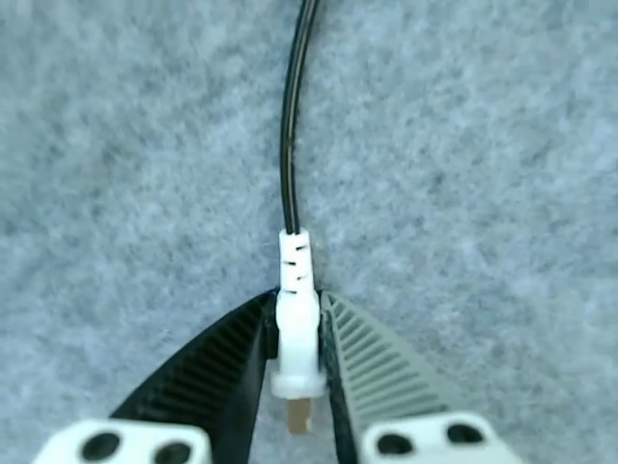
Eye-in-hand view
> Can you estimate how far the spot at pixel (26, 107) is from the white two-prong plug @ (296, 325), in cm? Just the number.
7.6
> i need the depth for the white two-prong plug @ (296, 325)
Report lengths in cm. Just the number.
10.6
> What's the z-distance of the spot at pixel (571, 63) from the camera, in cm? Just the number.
8.5
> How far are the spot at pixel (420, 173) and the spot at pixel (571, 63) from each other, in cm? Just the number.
3.5
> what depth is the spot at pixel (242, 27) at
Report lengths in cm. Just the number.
8.4
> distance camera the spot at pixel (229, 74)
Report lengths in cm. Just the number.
8.8
